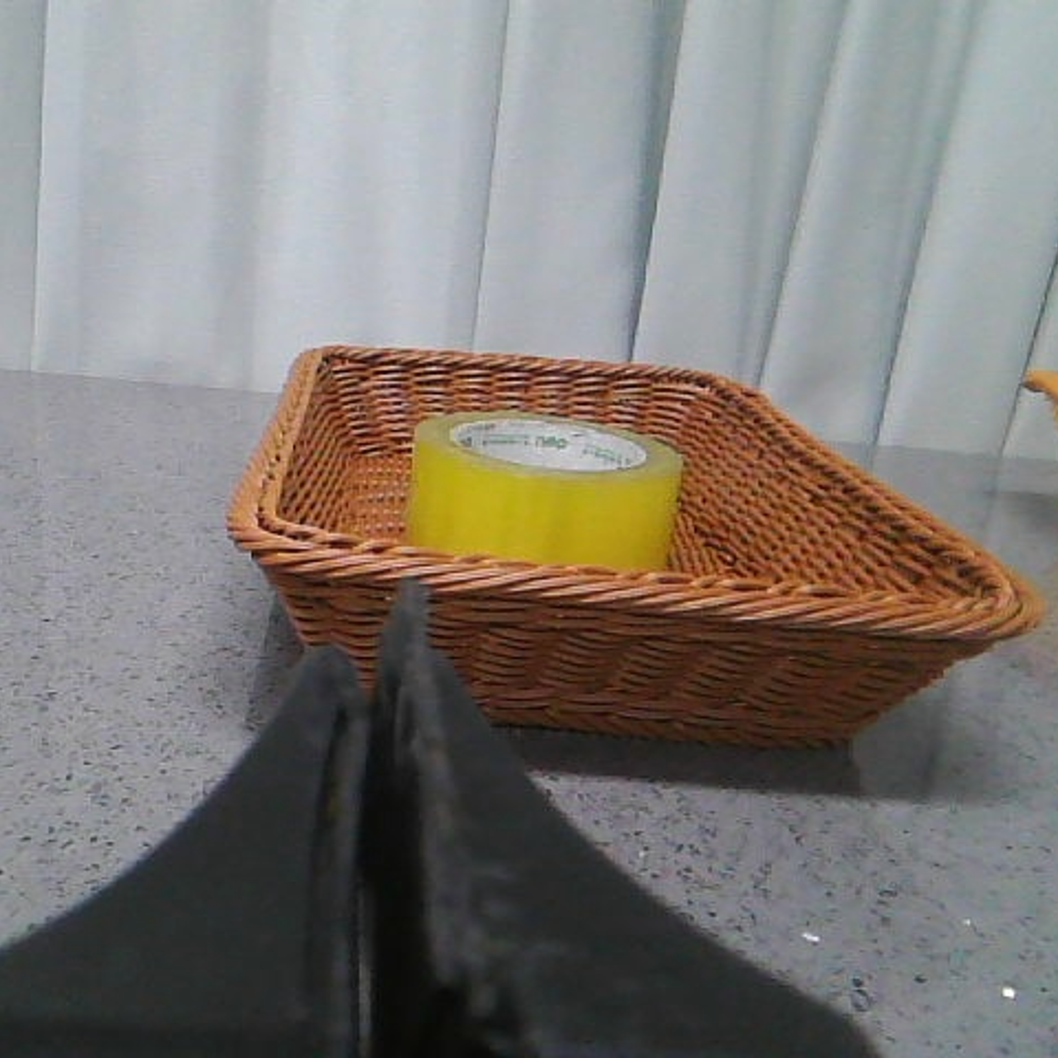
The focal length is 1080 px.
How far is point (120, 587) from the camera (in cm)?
43.2
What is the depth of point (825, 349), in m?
0.788
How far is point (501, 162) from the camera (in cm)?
73.7
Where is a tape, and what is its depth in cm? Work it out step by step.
Pixel: (527, 486)
Edge pixels: (413, 475), (676, 501)
Apparent size = sqrt((676 - 413)^2 + (501 - 475)^2) = 264 px
True size ≈ 10.4 cm
Depth = focal length * true size / apparent size = 1080 * 10.4 / 264 = 42.5 cm
